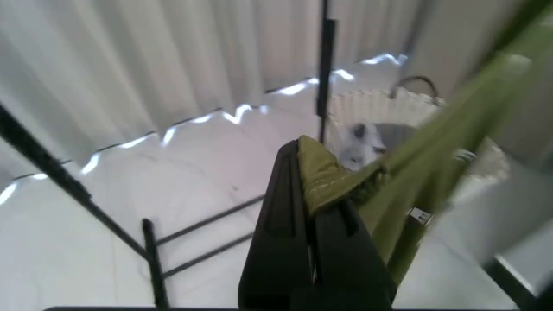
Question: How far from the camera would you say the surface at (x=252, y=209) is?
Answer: The depth is 119.8 centimeters.

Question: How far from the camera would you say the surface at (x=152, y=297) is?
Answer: The depth is 98.9 centimeters.

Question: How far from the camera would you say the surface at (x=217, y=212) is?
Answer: The depth is 120.2 centimeters.

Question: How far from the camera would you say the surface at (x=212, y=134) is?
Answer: The depth is 152.5 centimeters.

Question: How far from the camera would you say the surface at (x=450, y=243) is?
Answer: The depth is 105.4 centimeters.

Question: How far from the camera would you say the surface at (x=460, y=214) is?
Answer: The depth is 112.9 centimeters.

